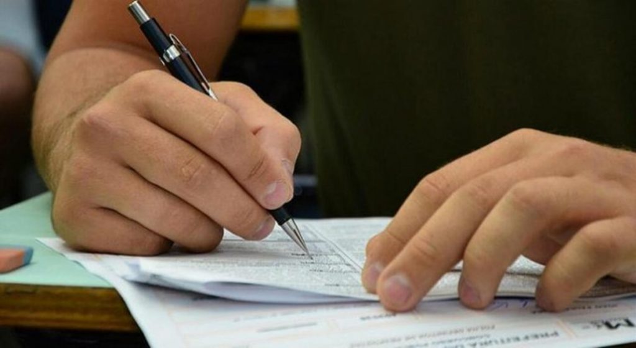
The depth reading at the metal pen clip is 528mm.
